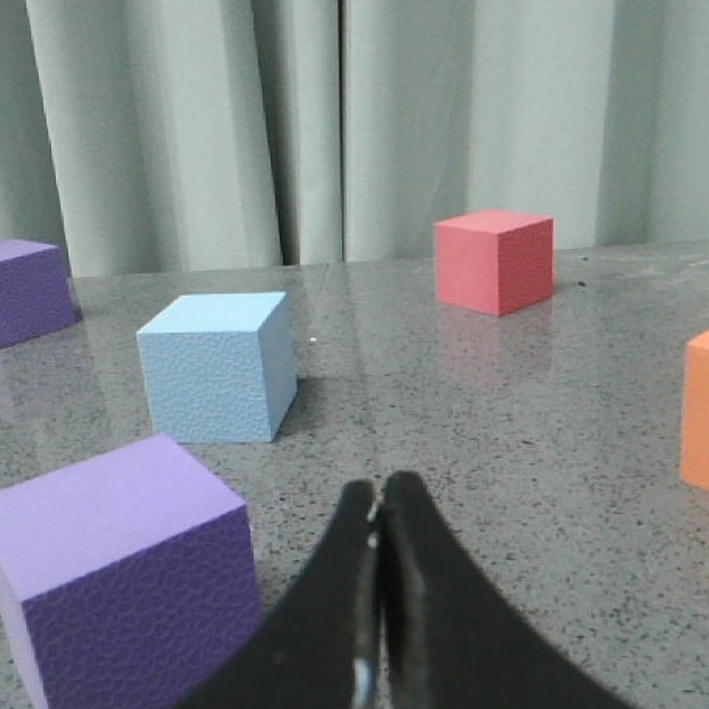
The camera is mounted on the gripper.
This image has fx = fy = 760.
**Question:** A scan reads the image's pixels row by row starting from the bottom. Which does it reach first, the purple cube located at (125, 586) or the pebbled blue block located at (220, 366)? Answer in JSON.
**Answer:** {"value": "the purple cube"}

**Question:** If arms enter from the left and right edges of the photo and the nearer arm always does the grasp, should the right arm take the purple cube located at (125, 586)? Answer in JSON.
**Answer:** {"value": "no"}

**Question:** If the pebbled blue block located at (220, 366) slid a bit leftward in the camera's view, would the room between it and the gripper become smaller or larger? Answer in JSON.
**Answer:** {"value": "larger"}

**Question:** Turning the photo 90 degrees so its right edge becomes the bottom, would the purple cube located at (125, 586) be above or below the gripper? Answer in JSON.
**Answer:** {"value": "above"}

